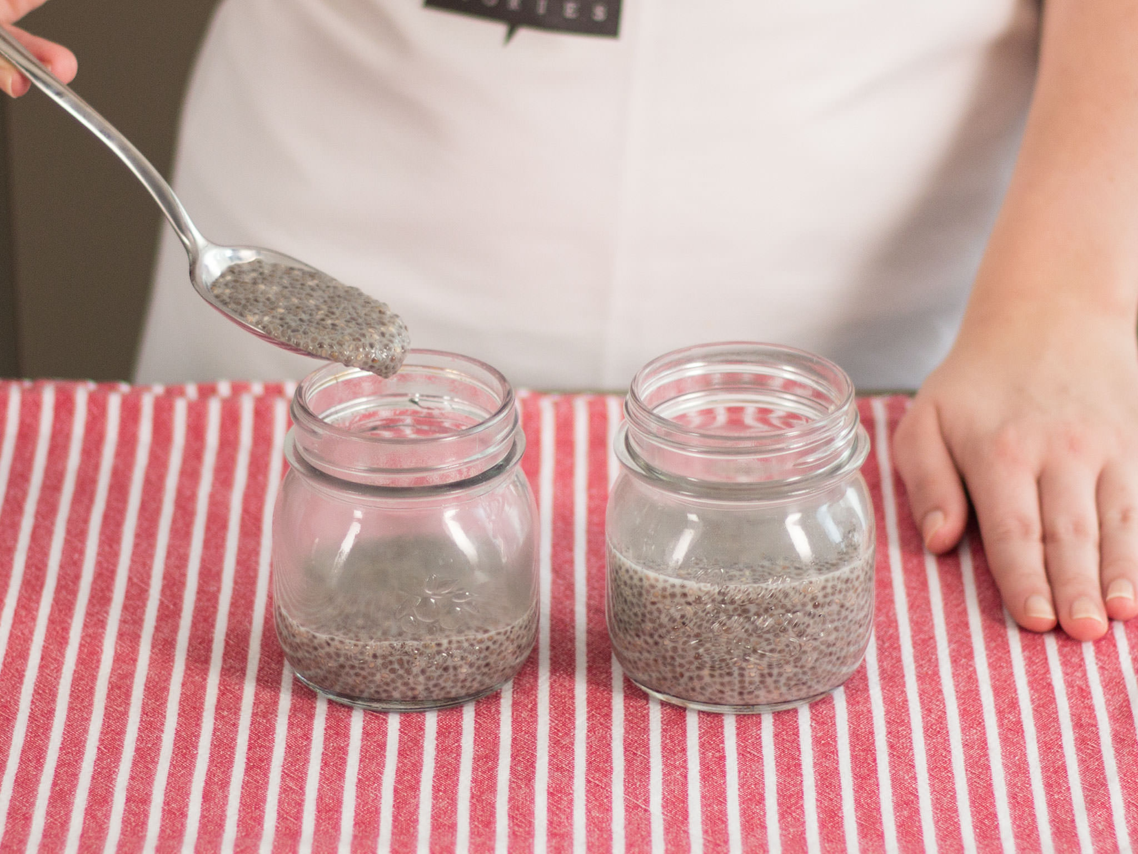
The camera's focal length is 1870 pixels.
the chia pudding at (742,628) z distance from camera - 554 mm.
the glass jar at (739,531) z distance from camera - 560 mm.
the surface at (1005,425) z distance from camera - 659 mm.
the surface at (790,572) z distance from camera - 555 mm.
the surface at (833,184) z distance from camera - 799 mm.
the surface at (998,503) z distance from camera - 641 mm.
dist the chia pudding at (742,628) to the glass jar at (739,531) - 29 mm.
